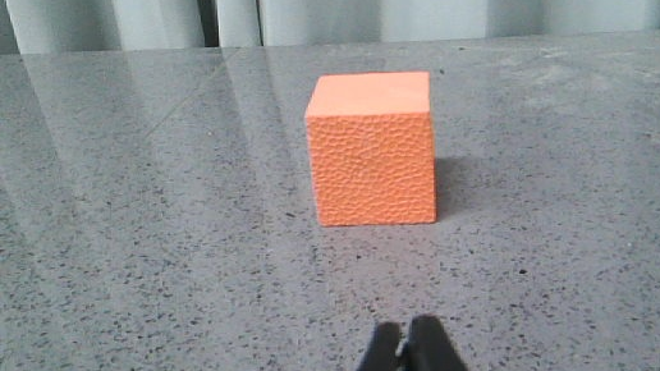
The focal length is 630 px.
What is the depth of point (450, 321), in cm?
24.8
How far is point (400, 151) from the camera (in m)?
0.298
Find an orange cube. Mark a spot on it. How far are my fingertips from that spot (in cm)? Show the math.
Where the fingertips would meet: at (421, 367), depth ~ 11.7 cm
Orange cube: at (371, 145), depth ~ 29.7 cm
Forward = object depth - fingertip depth = 29.7 - 11.7 = 18.0 cm
Right of the fingertips ~ -1.9 cm
Down from the fingertips ~ -5.5 cm
Straight-line distance = sqrt(forward**2 + right**2 + down**2) = sqrt(18.0**2 + (-1.9)**2 + (-5.5)**2) = 18.9 cm
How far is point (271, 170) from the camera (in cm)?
38.3
